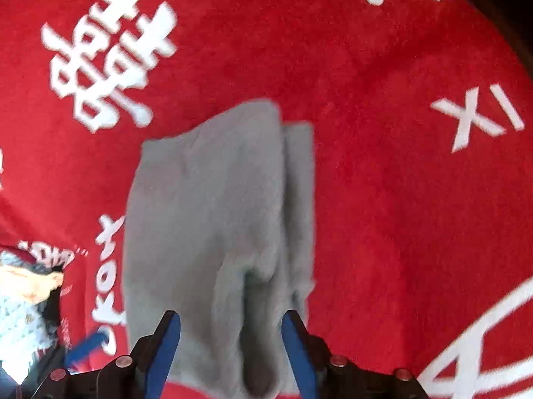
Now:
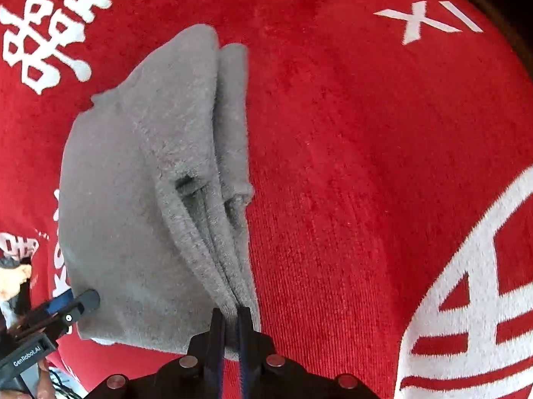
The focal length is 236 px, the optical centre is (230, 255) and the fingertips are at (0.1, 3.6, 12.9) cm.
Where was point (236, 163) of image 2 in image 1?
[303, 262]
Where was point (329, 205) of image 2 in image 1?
[367, 299]
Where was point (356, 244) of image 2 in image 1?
[382, 331]
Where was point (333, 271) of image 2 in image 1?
[362, 349]
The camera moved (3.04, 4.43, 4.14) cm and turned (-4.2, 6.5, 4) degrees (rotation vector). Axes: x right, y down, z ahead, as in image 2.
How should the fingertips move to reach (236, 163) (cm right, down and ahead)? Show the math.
Same point in image 1: (303, 262)
Lens distortion: small
Without the rotation = (303, 262) rotated by (4.2, -6.5, -4) degrees = (274, 241)
Parallax in y = 241 - 163 = 78 px
Pixels from centre = 241 - 255 = -14 px
Depth = (focal length * move down - pixels from centre * move ahead) / parallax = (236 * 4.43 - (-14) * 4.14) / 78 = (1045.48 - (-57.96)) / 78 = 1103.44 / 78 = 14.1 cm
Right of the camera ~ 0.3 cm
Down from the camera ~ -5.9 cm
Offset = (right, down, depth) - fingertips = (0.3, -5.9, 14.1) - (0.1, 3.6, 12.9) = (0.2, -9.5, 1.2) cm
Between the fingers? no
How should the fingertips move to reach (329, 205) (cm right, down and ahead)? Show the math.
Same point in image 1: (367, 299)
Lens distortion: too large to triangulate
Depth by eye ~ 12.6 cm
Right of the camera ~ 5.7 cm
Down from the camera ~ -3.0 cm
Offset = (right, down, depth) - fingertips = (5.7, -3.0, 12.6) - (0.1, 3.6, 12.9) = (5.6, -6.6, -0.3) cm
Between the fingers? no
